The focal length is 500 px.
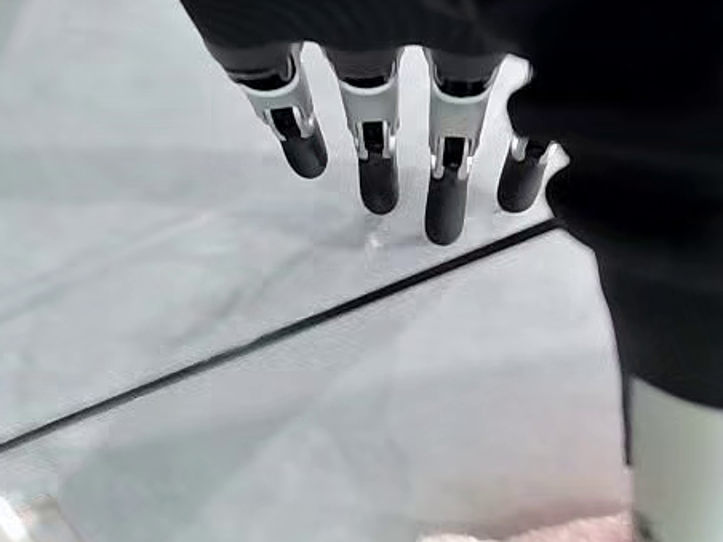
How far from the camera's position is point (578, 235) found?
0.246 feet

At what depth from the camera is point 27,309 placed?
31.4cm

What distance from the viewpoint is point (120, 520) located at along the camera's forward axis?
0.346 meters

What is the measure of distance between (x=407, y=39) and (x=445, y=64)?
1.23 inches

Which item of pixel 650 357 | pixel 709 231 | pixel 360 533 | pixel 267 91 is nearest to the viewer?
pixel 709 231

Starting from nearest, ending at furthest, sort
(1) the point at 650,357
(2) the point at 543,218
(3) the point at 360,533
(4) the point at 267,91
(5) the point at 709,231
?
1. (5) the point at 709,231
2. (1) the point at 650,357
3. (4) the point at 267,91
4. (2) the point at 543,218
5. (3) the point at 360,533

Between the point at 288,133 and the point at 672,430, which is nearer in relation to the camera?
the point at 672,430

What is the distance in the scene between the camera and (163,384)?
0.965 feet

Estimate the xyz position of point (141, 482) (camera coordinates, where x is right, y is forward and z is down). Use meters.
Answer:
(-0.131, 0.327, 0.128)

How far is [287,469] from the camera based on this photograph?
0.923 ft

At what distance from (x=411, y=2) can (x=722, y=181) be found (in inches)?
2.04

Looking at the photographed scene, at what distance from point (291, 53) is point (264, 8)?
33 millimetres

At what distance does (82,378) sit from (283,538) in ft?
0.487

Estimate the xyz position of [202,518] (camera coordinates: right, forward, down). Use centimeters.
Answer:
(-9.3, 31.7, 14.8)

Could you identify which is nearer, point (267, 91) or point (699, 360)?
point (699, 360)

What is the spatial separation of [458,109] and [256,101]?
0.177 feet

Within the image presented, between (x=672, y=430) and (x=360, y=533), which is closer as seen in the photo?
(x=672, y=430)

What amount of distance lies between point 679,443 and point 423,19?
0.081 meters

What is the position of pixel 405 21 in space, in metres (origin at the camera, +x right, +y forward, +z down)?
(0.007, 0.082, -0.041)

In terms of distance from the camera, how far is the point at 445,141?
0.153m

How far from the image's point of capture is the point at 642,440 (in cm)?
8.6

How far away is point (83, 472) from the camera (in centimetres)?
34.5

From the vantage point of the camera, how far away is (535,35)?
5.8 centimetres
